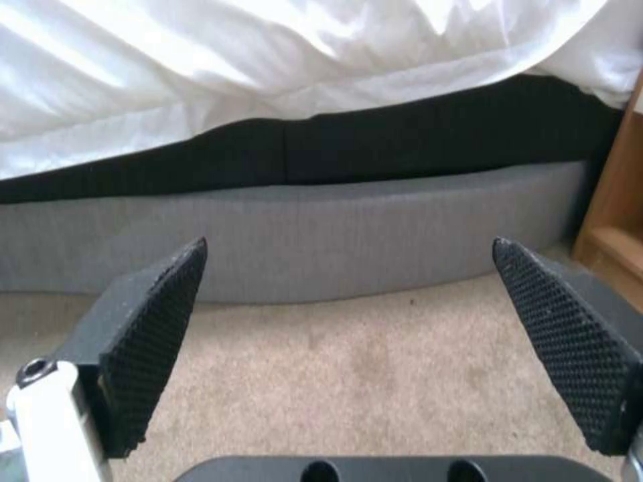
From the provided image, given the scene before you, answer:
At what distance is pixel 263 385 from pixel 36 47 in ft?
1.506

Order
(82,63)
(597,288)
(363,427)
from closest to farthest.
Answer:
(597,288)
(82,63)
(363,427)

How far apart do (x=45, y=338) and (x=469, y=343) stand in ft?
2.626

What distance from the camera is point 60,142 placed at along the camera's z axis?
1.466 feet

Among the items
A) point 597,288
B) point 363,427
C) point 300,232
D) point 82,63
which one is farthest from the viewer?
point 300,232

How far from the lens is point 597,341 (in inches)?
3.08

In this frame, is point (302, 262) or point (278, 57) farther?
point (302, 262)

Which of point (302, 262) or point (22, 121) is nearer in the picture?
point (22, 121)

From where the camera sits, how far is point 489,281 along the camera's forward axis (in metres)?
0.740

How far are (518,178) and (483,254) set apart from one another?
0.461ft

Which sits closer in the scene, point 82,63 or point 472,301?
point 82,63

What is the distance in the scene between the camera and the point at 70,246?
62.2 cm

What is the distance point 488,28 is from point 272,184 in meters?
0.396

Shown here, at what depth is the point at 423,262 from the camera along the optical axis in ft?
2.257

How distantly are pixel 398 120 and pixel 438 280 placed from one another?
29.3 centimetres

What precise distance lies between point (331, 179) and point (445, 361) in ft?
1.079

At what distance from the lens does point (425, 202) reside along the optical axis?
0.628 meters

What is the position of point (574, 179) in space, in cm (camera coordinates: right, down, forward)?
(58.5, -10.8, 74.9)

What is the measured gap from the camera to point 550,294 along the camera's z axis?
9.3cm

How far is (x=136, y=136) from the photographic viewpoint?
0.460 m

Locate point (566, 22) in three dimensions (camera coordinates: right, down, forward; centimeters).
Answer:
(36.7, -24.9, 48.4)

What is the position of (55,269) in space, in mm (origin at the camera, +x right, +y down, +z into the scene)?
(-543, 43, 646)

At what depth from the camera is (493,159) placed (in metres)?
0.665
